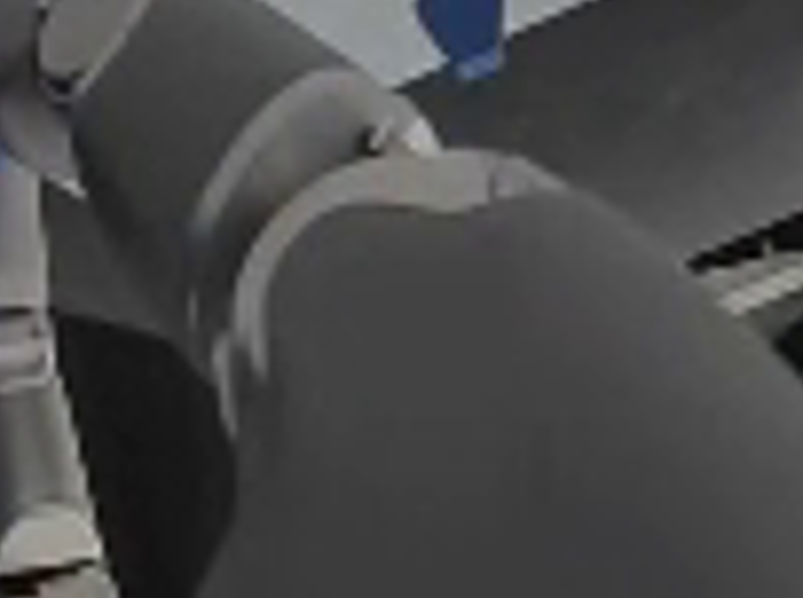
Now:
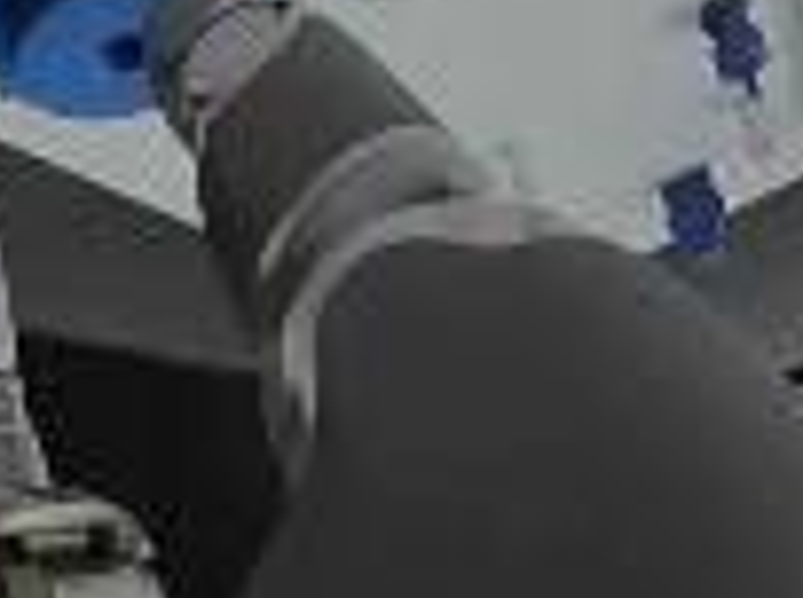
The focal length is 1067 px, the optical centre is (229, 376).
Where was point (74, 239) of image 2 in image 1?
out of view
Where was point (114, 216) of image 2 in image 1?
out of view
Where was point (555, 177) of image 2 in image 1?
out of view
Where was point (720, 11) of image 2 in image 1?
out of view
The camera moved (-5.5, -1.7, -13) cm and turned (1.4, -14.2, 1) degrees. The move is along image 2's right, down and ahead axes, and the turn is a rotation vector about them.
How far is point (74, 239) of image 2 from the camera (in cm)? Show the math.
Same point in image 1: out of view, so can't triangulate
Estimated depth ~ 27.2 cm
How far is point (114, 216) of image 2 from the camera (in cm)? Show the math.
Same point in image 1: out of view, so can't triangulate
Estimated depth ~ 26.5 cm
